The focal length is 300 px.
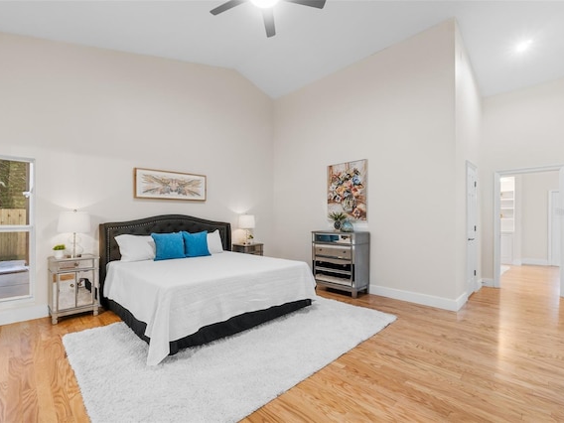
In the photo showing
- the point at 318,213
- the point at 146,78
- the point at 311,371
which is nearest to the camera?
the point at 311,371

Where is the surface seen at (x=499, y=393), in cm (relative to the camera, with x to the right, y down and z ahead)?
(153, 128, 214)

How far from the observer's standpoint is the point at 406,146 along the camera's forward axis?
437cm

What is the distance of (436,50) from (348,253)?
3046mm

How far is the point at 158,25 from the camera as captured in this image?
3.90 meters

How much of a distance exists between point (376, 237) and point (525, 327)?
78.3 inches

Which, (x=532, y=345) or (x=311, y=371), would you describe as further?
(x=532, y=345)

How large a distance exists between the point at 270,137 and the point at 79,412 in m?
5.51

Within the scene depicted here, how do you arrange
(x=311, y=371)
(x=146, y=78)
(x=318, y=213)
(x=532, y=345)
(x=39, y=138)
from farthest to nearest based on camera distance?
(x=318, y=213), (x=146, y=78), (x=39, y=138), (x=532, y=345), (x=311, y=371)

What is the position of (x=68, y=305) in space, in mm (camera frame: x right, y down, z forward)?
(-2552, 1116, 3458)

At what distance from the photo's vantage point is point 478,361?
2.58m

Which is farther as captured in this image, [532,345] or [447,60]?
[447,60]

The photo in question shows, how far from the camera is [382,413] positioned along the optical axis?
6.24 feet

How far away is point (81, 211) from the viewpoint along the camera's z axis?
373 centimetres

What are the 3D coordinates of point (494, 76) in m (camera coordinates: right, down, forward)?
(3.50, -2.22, 5.02)

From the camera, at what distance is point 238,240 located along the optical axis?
5.70m

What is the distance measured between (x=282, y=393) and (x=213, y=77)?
16.9ft

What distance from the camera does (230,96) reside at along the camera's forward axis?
5.66 metres

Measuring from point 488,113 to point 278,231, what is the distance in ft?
14.8

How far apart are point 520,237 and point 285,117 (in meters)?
6.82

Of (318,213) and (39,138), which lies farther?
(318,213)

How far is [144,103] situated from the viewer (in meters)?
4.53

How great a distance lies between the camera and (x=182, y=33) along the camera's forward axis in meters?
4.18
